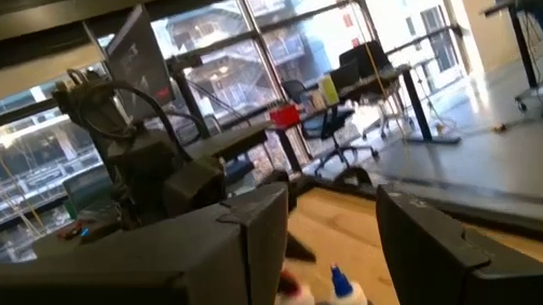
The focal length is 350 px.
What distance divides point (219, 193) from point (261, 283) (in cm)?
27.2

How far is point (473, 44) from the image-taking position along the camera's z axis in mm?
4261

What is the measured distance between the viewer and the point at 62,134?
320.5 centimetres

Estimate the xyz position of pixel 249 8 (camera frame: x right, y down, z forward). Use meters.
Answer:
(-0.217, -1.500, 3.597)

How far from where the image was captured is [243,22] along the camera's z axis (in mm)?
3630

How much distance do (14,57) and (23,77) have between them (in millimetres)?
166

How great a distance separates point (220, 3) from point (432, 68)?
270.7cm

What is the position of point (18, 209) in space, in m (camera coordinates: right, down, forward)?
(-2.109, 0.475, 3.154)

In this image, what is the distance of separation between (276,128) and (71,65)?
1973 mm

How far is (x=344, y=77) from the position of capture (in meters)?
2.82

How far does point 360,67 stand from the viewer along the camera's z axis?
9.940 feet

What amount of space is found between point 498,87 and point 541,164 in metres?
2.15

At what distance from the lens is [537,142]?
2314mm

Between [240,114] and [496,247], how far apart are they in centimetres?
361.1

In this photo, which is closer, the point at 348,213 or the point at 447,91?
the point at 348,213

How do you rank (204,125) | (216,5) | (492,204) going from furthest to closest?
(216,5) → (492,204) → (204,125)

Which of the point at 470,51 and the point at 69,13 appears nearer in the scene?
the point at 69,13

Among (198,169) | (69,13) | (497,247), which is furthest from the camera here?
(69,13)

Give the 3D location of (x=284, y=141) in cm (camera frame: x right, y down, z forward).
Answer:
(12.2, -9.7, 308.1)

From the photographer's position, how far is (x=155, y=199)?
364mm

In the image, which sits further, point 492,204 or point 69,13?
point 69,13

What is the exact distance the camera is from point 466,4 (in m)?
4.12

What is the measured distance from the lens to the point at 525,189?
1888mm
